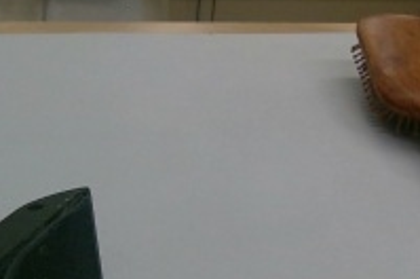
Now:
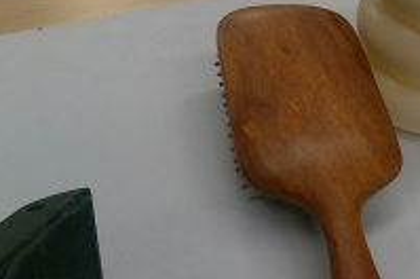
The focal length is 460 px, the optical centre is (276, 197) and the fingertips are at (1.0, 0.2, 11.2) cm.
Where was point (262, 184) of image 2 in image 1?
[399, 102]
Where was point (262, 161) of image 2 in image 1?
[399, 88]
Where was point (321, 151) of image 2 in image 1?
out of view
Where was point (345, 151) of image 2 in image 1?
out of view
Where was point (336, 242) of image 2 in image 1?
out of view
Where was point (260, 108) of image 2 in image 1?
[395, 60]
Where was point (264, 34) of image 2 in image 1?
[395, 26]
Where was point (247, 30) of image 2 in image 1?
[382, 23]
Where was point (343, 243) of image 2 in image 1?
out of view
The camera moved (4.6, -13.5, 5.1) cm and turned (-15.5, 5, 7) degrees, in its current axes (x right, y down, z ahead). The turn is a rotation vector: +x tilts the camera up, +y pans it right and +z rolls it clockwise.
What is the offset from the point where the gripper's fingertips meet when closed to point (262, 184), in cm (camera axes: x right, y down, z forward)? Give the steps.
Match in image 1: (399, 102)
Lens distortion: small
With the camera's turn undone = (399, 102) rotated by (15.5, -5, -7) degrees = (346, -49)
Shift in y = -49 - 184 = -233 px
Pixels from centre = -49 - 197 = -246 px
Depth = (focal length * move down - pixels from centre * move ahead) / shift = (460 * (-13.5) - (-246) * 5.1) / (-233) = (-6210 - (-1254.6)) / (-233) = -4955.4 / (-233) = 21.3 cm
Right of the camera = (x - centre x) * depth / focal length = (262 - 276) * 21.3 / 460 = -0.6 cm
Down from the camera = (y - centre y) * depth / focal length = (184 - 197) * 21.3 / 460 = -0.6 cm
From the fingertips = (right, down, depth) - fingertips = (-0.6, -0.6, 21.3) - (1.0, 0.2, 11.2) = (-1.6, -0.8, 10.1) cm
Between the fingers? no
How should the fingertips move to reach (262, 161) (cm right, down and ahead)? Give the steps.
Match in image 1: (399, 88)
Lens distortion: small
With the camera's turn undone = (399, 88) rotated by (15.5, -5, -7) degrees = (345, -66)
Shift in y = -66 - 161 = -227 px
Pixels from centre = -66 - 197 = -263 px
Depth = (focal length * move down - pixels from centre * move ahead) / shift = (460 * (-13.5) - (-263) * 5.1) / (-227) = (-6210 - (-1341.3)) / (-227) = -4868.7 / (-227) = 21.4 cm
Right of the camera = (x - centre x) * depth / focal length = (262 - 276) * 21.4 / 460 = -0.7 cm
Down from the camera = (y - centre y) * depth / focal length = (161 - 197) * 21.4 / 460 = -1.7 cm
From the fingertips = (right, down, depth) - fingertips = (-0.7, -1.7, 21.4) - (1.0, 0.2, 11.2) = (-1.7, -1.9, 10.2) cm
Between the fingers? no
